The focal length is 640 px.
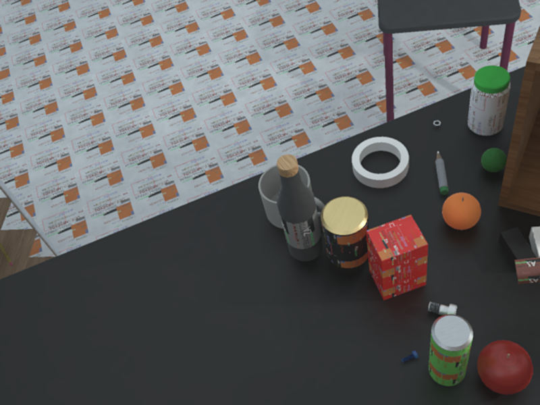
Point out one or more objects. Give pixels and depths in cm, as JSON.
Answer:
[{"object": "bolt", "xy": [442, 308], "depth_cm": 99.1}, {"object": "ball", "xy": [493, 160], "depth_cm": 111.9}, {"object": "can", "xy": [449, 349], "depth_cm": 83.7}]

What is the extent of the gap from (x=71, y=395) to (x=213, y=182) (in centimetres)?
142.4

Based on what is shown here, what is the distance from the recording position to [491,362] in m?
0.89

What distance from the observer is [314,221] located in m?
1.03

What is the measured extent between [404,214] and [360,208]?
0.478ft

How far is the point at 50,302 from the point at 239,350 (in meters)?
0.36

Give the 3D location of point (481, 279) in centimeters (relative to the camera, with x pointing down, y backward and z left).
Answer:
(12.3, -103.1, -33.9)

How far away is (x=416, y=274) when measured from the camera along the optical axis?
1004 millimetres

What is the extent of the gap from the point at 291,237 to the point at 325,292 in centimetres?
10.7

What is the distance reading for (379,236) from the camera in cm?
96.6

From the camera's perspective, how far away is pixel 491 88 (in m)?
1.10

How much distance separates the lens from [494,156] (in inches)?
44.07

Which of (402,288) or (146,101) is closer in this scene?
(402,288)

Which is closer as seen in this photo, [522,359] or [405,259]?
[522,359]

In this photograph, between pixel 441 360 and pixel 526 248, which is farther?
pixel 526 248

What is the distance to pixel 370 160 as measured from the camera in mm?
1213

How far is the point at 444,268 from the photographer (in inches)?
41.49

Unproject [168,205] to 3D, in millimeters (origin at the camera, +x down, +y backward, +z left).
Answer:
(11, -2369, 374)
